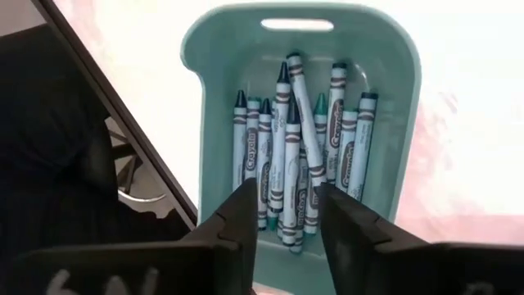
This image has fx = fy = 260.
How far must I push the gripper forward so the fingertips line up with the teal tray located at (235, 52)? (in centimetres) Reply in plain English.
The fingertips would draw even with the teal tray after a forward move of 6.6cm.
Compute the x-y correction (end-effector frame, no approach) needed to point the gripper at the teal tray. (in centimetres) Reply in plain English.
Relative to where the gripper currently aims, the teal tray lies 2.8cm left and 5.5cm up.
